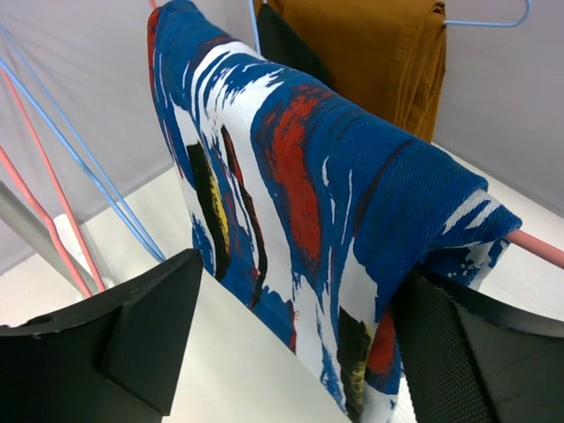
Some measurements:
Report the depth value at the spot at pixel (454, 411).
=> 8.3cm.
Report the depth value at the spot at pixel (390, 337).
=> 13.2cm.
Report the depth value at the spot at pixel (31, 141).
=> 49.0cm.
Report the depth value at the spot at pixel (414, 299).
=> 11.0cm.
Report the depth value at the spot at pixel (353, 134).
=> 12.0cm.
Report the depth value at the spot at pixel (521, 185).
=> 56.0cm.
